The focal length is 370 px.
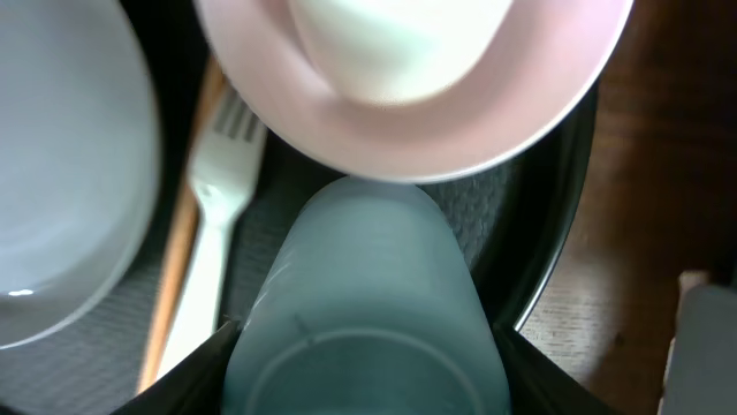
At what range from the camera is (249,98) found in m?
0.11

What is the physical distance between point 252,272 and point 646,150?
18.0 centimetres

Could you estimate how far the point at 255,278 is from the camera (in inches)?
6.65

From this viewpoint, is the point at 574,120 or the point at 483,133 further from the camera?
the point at 574,120

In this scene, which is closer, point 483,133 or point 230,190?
point 483,133

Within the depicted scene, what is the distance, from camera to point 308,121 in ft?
0.39

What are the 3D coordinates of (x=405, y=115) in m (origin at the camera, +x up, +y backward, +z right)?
(0.031, -0.130, 0.014)

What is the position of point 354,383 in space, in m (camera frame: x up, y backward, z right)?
(-0.030, -0.064, -0.002)

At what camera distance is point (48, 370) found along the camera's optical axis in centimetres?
17.9

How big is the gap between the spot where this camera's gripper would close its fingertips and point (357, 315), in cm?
3.1

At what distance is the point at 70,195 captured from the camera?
163 mm

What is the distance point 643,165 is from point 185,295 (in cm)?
20.7

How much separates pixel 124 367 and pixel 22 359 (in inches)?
1.97

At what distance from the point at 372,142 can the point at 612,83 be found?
112 mm

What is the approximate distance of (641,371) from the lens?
174 mm

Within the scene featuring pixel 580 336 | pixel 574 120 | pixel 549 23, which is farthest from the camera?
pixel 580 336

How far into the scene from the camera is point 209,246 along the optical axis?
0.529ft

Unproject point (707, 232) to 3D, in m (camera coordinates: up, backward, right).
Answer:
(-0.011, -0.161, 0.149)

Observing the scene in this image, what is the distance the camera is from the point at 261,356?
67 millimetres

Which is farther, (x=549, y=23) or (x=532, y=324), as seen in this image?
(x=532, y=324)

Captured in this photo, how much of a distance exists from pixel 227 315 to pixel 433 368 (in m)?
0.13

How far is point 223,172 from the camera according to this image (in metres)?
0.15

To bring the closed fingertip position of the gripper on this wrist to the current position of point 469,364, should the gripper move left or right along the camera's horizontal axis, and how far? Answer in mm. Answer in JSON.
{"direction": "right", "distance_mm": 19}

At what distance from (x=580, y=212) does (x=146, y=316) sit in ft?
0.67

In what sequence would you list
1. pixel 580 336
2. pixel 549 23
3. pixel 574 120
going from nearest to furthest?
pixel 549 23 < pixel 574 120 < pixel 580 336

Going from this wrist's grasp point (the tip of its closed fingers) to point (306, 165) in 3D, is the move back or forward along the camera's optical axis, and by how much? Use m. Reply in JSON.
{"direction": "forward", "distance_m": 0.065}

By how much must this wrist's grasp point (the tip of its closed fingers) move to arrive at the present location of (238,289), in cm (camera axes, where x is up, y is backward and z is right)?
(-0.3, -7.5, -5.7)
